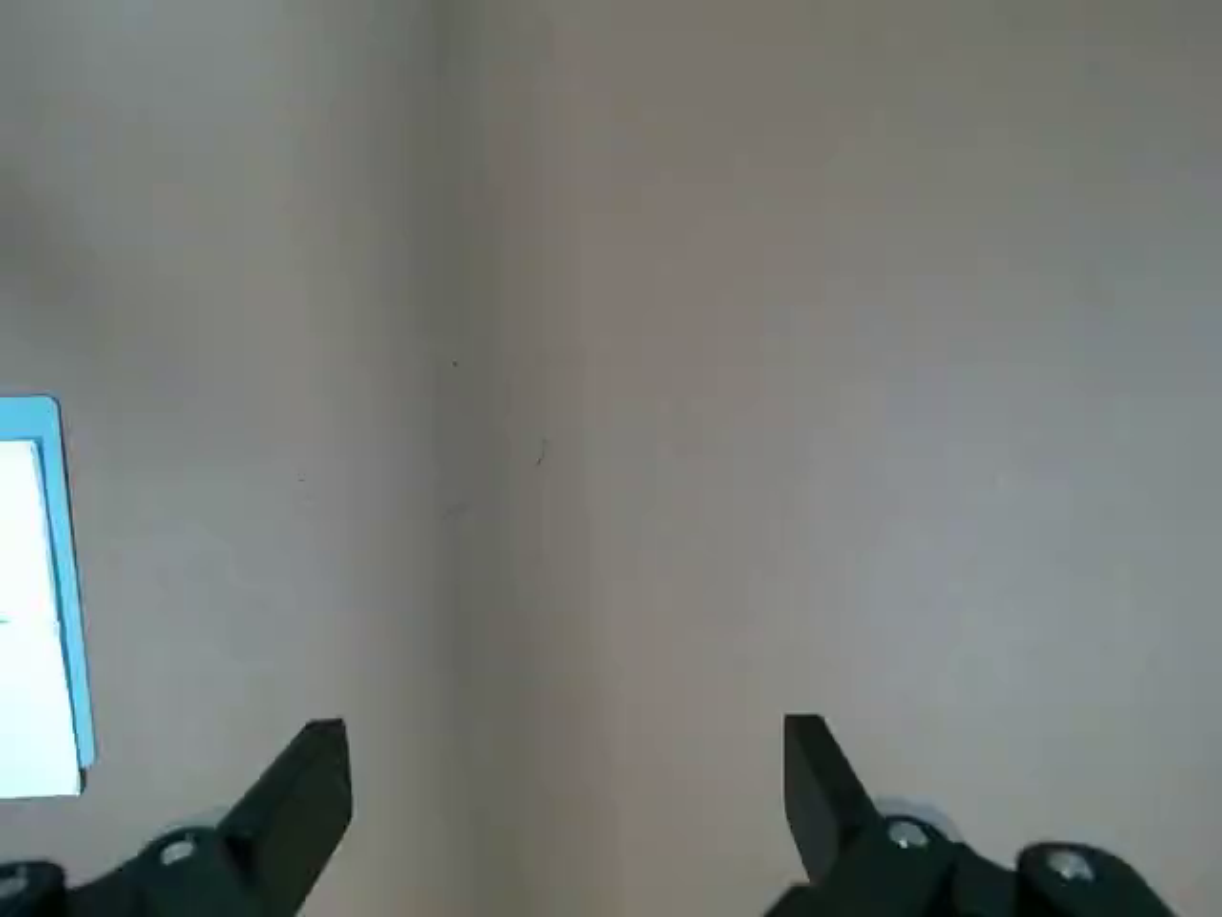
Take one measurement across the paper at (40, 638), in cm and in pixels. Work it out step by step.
Physical size ~ 26.3 cm
Opposite edges: (40, 476), (40, 795)
Size in the image = 795 - 476 = 319 px
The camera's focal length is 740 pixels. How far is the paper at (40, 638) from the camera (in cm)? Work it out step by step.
Depth = focal length * physical size / size in the image = 740 * 26.3 / 319 = 61.0 cm
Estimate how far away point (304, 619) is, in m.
0.598
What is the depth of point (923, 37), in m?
0.556
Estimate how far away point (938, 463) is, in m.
0.586
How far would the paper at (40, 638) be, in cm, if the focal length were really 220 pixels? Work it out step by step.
Depth = focal length * physical size / size in the image = 220 * 26.3 / 319 = 18.1 cm
